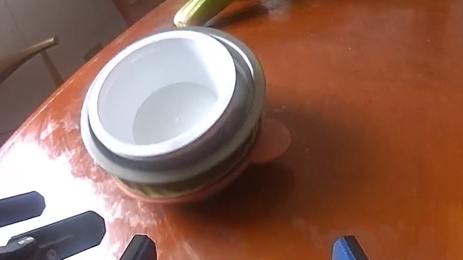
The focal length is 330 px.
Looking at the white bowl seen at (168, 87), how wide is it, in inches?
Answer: 4.3 inches
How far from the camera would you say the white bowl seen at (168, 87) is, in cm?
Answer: 27.4 centimeters
